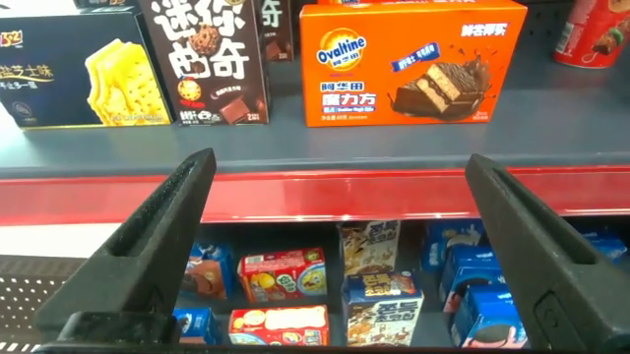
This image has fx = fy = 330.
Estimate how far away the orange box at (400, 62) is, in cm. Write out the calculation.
Physical size ~ 17.5 cm
Endpoints: (302, 65), (509, 60)
Size in the image = sqrt((509 - 302)**2 + (65 - 60)**2) = 207 px
Depth = focal length * physical size / size in the image = 330 * 17.5 / 207 = 27.9 cm
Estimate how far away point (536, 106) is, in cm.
33.6
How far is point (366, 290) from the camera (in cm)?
46.7
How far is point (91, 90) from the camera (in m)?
0.308
